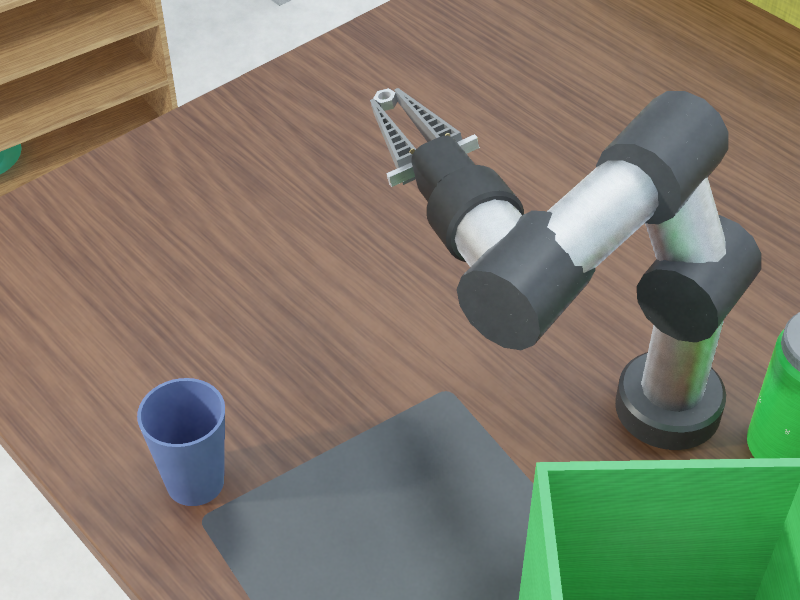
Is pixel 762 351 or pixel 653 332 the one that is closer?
pixel 653 332

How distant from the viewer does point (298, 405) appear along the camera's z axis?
1.240 m

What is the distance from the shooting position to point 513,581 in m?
1.108

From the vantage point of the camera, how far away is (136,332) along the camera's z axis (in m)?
1.305

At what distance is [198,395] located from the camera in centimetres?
113.7

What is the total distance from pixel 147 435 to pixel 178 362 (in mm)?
198

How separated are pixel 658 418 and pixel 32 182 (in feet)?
2.462

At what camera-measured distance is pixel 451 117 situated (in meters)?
1.540

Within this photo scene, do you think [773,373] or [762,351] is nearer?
[773,373]

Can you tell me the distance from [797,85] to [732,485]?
2.615 feet

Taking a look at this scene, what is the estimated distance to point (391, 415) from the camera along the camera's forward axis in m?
1.232

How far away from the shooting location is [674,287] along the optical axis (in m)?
1.068

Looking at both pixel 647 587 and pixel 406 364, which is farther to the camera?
pixel 406 364

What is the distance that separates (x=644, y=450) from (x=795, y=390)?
0.539 ft

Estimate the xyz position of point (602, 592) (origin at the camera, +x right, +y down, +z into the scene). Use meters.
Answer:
(0.164, 0.237, 1.044)

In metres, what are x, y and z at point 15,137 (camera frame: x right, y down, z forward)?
(-0.699, -0.295, 2.343)

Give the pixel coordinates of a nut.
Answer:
(386, 99)

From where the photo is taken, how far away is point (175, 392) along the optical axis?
113.4 centimetres
